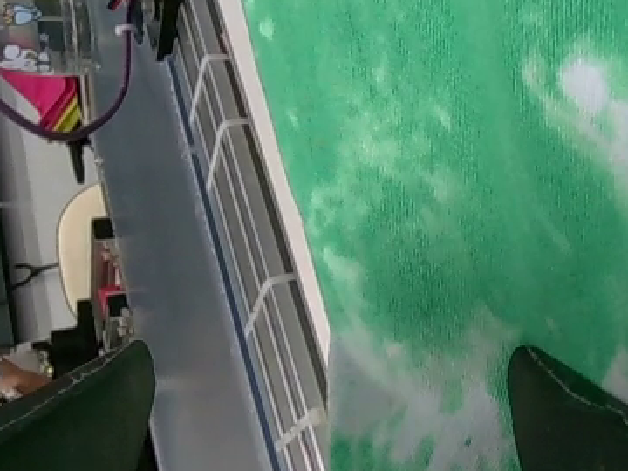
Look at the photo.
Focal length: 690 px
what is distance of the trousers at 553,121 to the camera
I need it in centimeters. 12.9
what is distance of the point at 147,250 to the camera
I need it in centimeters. 68.1
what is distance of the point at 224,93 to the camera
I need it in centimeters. 38.8
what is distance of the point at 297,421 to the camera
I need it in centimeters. 33.1
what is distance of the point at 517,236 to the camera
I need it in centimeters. 14.0
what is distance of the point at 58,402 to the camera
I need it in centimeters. 10.8
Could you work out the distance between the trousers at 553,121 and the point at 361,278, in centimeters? 6.2
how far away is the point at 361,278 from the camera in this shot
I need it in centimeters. 17.0
